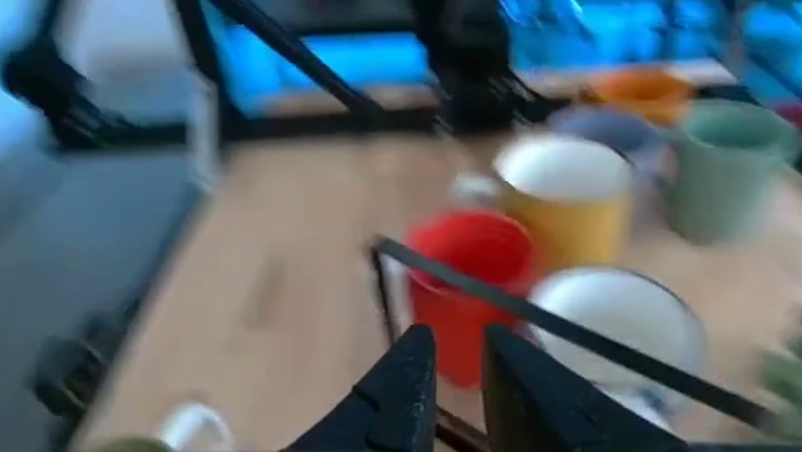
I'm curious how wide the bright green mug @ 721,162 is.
That'd be about 9.3cm.
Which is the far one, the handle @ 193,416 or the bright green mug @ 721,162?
The bright green mug, by depth.
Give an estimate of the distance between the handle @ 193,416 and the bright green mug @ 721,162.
About 43.2cm, straight-line.
